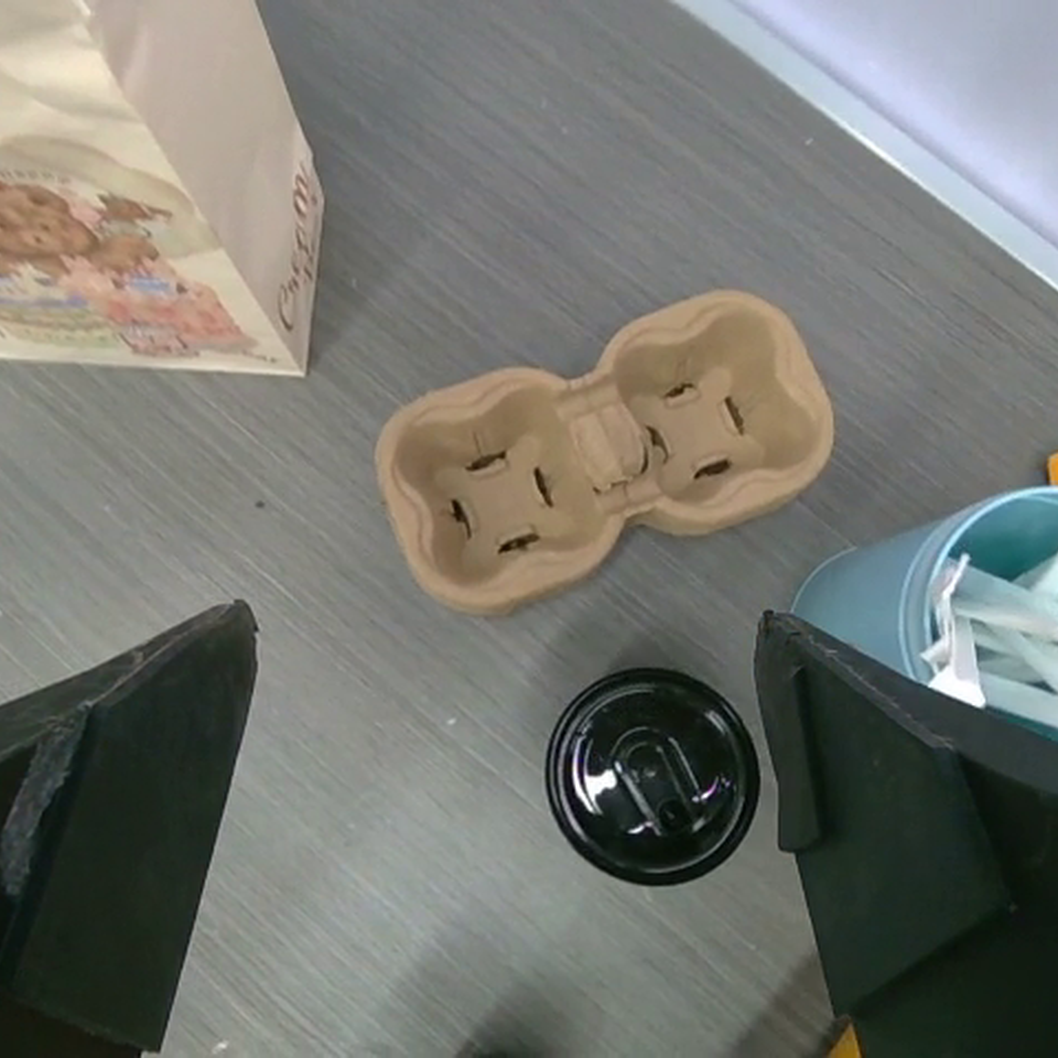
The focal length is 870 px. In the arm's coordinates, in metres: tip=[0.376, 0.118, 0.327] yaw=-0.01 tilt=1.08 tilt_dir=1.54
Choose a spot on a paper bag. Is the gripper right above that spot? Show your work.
Paper bag: pixel (76, 181)
Spot straight below the gripper: (492, 683)
Gap right in the picture ~ -0.151 m
Gap up in the picture ~ 0.170 m
Picture right, in the arm's axes = (cos(yaw), sin(yaw)) = (cos(-0.01), sin(-0.01)) = (1.000, -0.010)
Picture up, in the arm's axes = (-sin(yaw), cos(yaw)) = (0.010, 1.000)
Move = gap right * picture right + gap up * picture up = -0.151 * (1.000, -0.010) + 0.170 * (0.010, 1.000) = (-0.149, 0.172) m
Target = tip + move = (0.376, 0.118) + (-0.149, 0.172) = (0.227, 0.290) m
Length of the move = sqrt((-0.149)**2 + 0.172**2) = 0.228 m
Lined up (within 0.02 m)? 0.228 >= 0.02, so no
